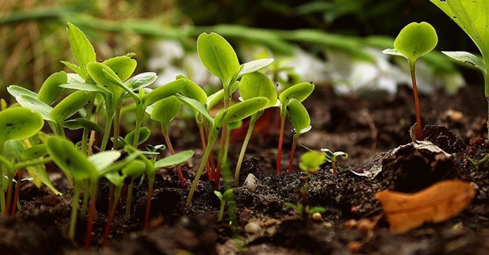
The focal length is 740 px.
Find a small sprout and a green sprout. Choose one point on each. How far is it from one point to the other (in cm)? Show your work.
Small sprout: pixel (412, 51), depth ~ 31.4 cm
Green sprout: pixel (227, 75), depth ~ 31.4 cm
Difference in the image plane ~ 7.9 cm
Depth difference = 31.4 - 31.4 = 0.0 cm
Distance = sqrt(difference in the image plane**2 + depth difference**2) = sqrt(7.9**2 + 0.0**2) = 7.9 cm
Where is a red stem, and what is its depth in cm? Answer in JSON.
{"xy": [416, 104], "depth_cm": 33.0}
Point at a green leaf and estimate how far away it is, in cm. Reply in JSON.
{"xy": [80, 48], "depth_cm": 31.4}
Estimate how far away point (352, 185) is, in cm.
31.4
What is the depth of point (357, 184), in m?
0.314
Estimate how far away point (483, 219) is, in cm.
28.6
